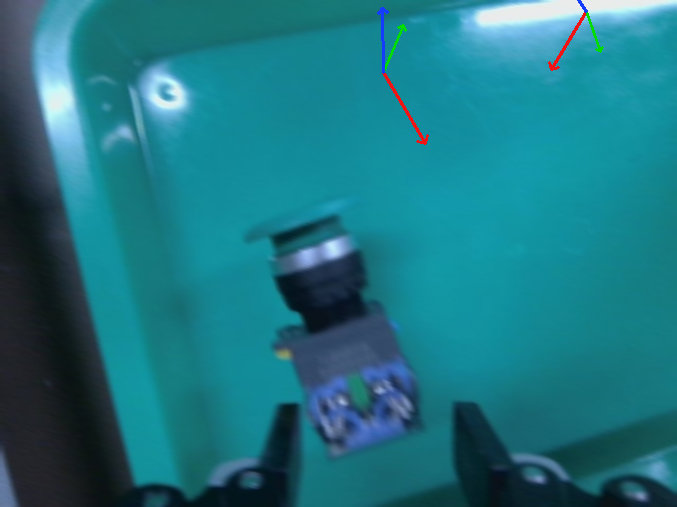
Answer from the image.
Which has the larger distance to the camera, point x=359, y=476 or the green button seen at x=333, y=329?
Point x=359, y=476
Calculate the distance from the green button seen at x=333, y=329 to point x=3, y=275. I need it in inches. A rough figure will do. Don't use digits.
Five inches
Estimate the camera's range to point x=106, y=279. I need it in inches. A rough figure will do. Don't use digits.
Seven inches
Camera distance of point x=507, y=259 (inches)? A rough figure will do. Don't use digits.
Nine inches
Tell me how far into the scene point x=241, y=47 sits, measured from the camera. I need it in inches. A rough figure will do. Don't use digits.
Eight inches
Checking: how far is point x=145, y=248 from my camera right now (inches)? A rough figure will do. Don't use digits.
Seven inches
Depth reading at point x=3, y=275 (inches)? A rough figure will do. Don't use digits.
Seven inches
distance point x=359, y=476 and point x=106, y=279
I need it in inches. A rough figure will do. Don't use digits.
Five inches
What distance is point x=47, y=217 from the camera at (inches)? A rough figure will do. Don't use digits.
Seven inches
